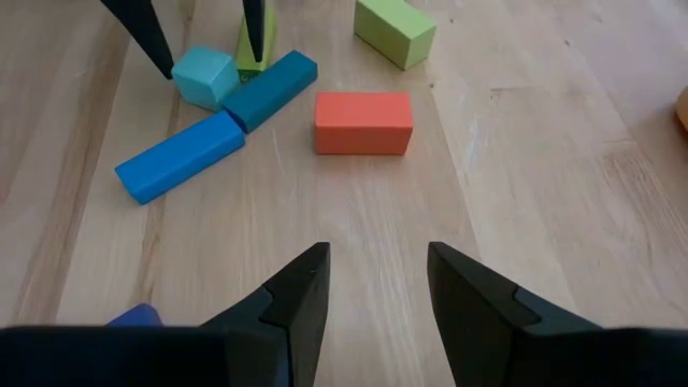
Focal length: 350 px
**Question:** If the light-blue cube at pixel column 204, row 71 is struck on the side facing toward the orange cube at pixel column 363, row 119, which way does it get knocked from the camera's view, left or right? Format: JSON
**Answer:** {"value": "left"}

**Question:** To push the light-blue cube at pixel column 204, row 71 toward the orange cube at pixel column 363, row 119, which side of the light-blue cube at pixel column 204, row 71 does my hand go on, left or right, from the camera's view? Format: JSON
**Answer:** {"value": "left"}

